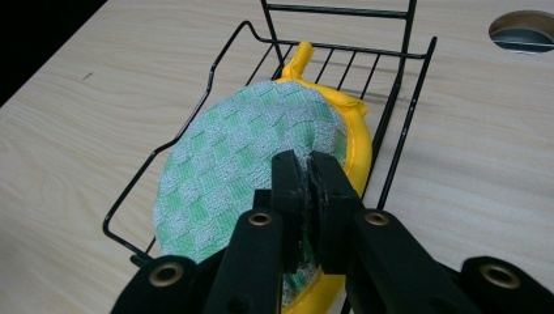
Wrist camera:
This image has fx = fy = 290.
Would point <448, 124> be farther from the viewpoint than point <397, 20>? True or false? False
In this image, is point <448, 89> over 10 cm away from the camera? True or false? True
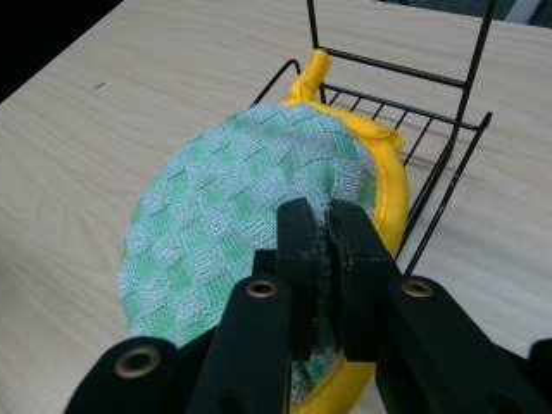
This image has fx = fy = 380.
Would the round green-checked pot holder located at <238, 225> be farther from the viewpoint than point <6, 397>? True or false? False
In this image, is point <494, 204> over 56 cm away from the camera? True or false? False
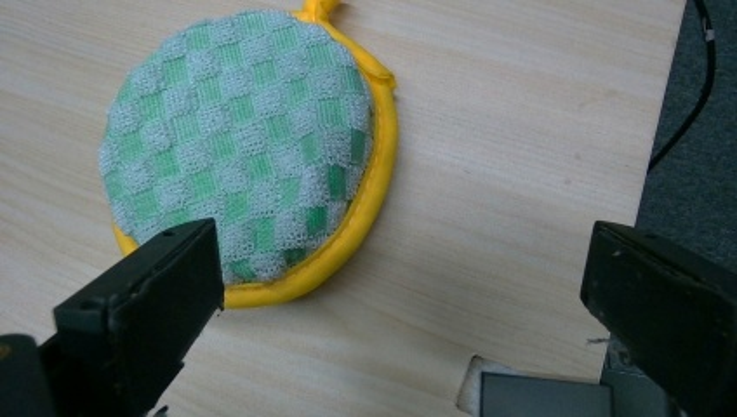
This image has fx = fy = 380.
In this image, is the table located at <522, 131> over 10 cm away from the camera? True or false? True
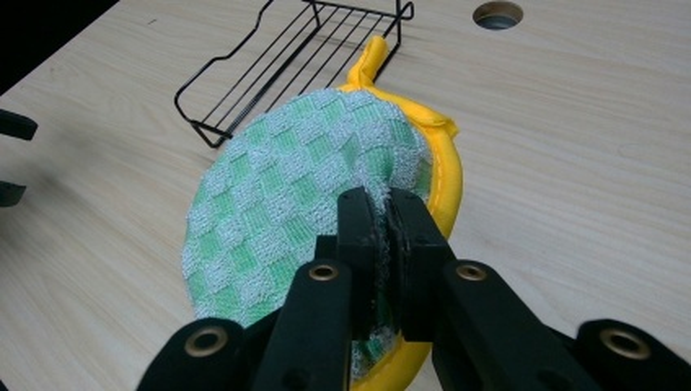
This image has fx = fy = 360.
In this image, is the rack located at <286, 67> over 64 cm away from the camera? True or false? False
